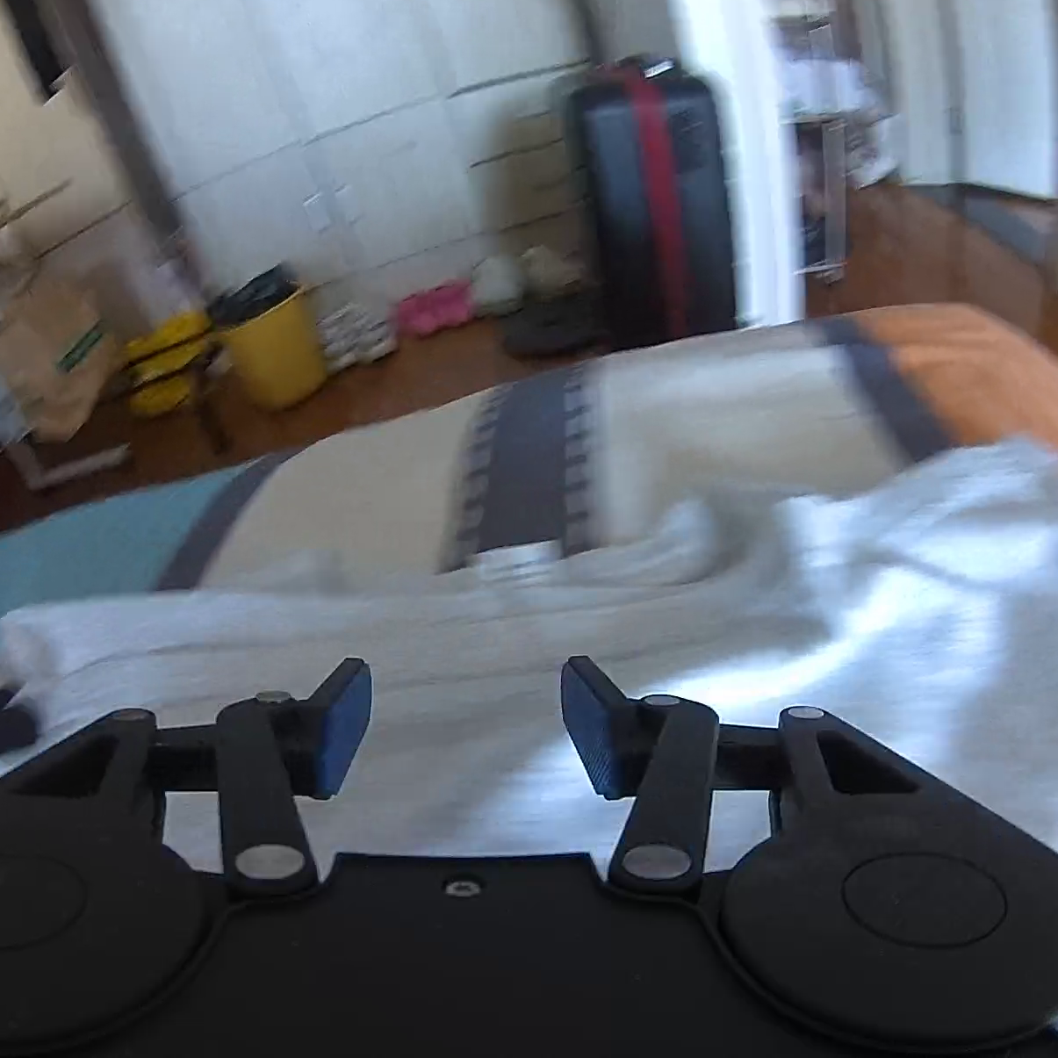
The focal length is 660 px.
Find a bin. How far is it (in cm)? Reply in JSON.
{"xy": [278, 348], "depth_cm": 130.1}
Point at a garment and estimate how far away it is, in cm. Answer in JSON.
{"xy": [867, 620], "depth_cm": 17.1}
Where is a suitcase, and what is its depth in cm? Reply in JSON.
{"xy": [647, 198], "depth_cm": 73.8}
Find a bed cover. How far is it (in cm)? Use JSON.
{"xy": [384, 488], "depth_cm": 32.1}
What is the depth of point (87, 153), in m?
1.299
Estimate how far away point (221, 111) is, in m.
1.246
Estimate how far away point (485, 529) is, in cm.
27.2
